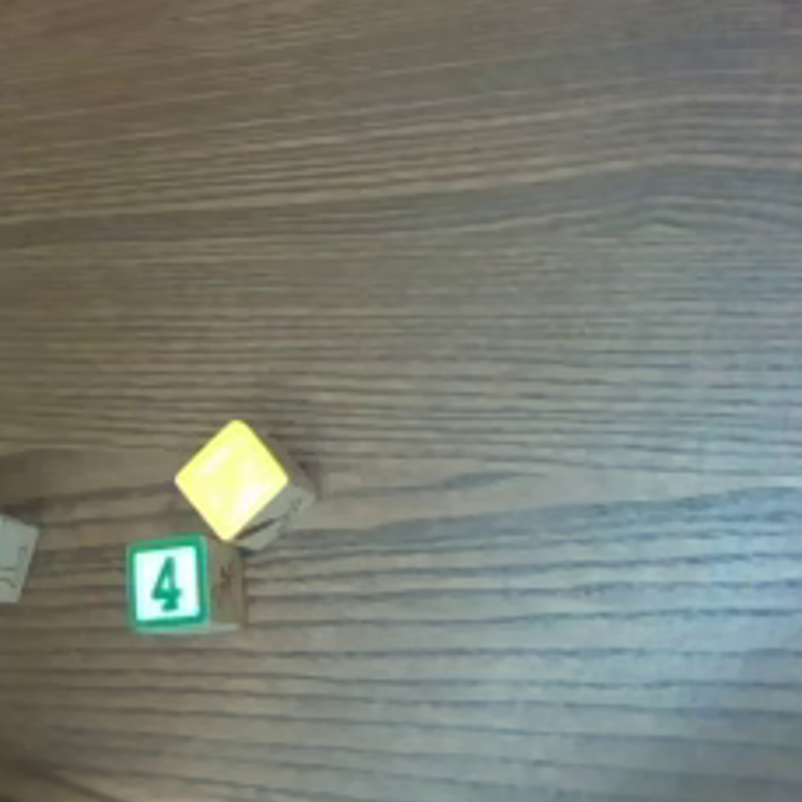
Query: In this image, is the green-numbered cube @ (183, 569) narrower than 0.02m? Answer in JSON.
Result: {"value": false}
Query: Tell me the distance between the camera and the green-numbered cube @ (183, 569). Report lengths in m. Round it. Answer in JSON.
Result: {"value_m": 0.37}
